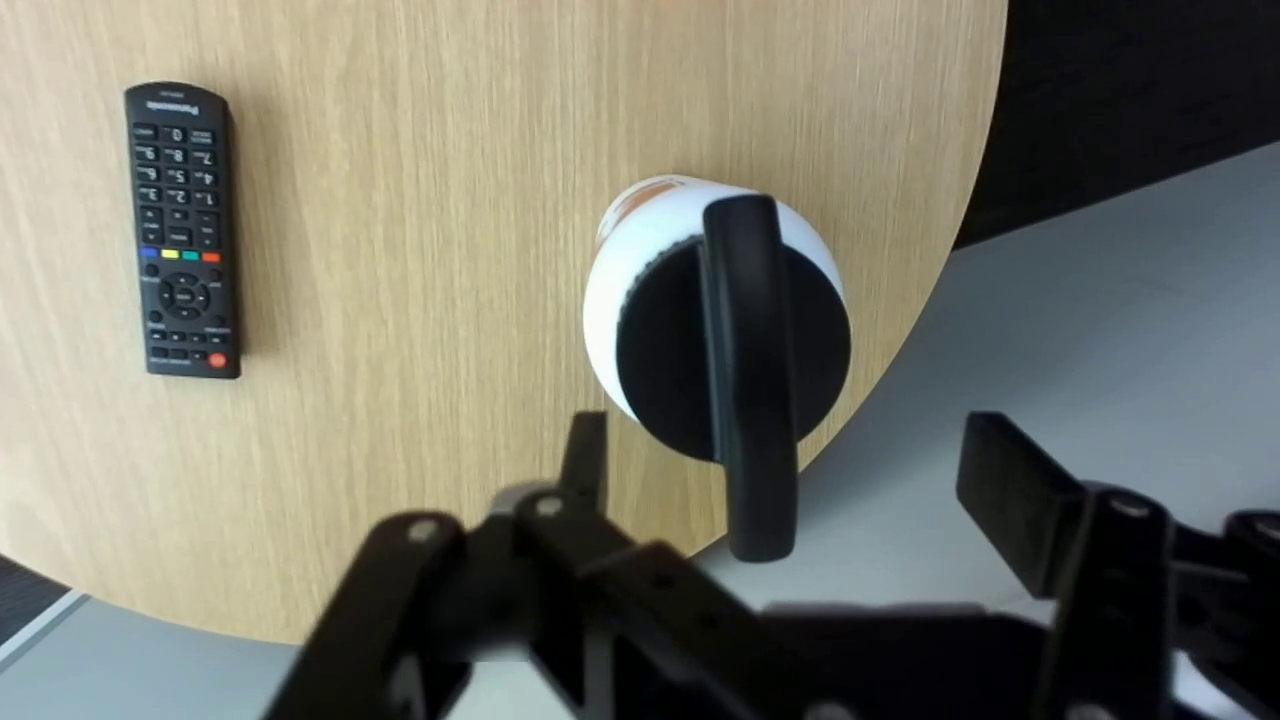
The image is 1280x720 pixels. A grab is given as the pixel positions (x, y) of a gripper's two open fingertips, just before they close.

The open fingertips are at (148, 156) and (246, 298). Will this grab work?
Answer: No

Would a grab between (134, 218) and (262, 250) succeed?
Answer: Yes

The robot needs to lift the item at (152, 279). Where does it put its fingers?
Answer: [[120, 189], [274, 268]]

